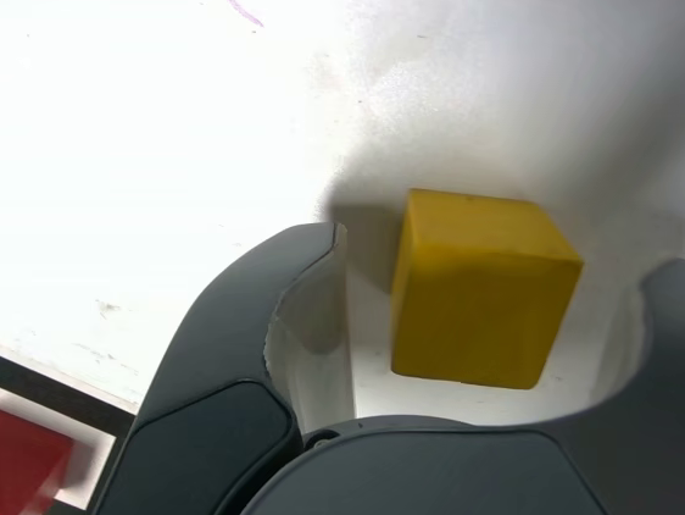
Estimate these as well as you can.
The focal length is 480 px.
1. How far off is point (151, 237) from whoever took this picture in centimeters? Digits only.
16.2
2. How far off is the matte yellow cube located at (482, 287) from whoever took this picture in centimeters? Digits only.
11.6
3. How far off is point (211, 65) from whoever took this picture in centimeters? Digits only.
13.6
4. How far off is point (72, 210) from whoever took this picture in centimeters? Digits only.
16.0
5. How far off is point (519, 352) from whoever took this picture in centimeters? Digits only.
12.2
6. How far off is point (256, 431) from whoever took this picture in centimeters? Digits only.
6.6
7. Estimate the camera's range to point (120, 121). Measure in centimeters. Digits only.
14.5
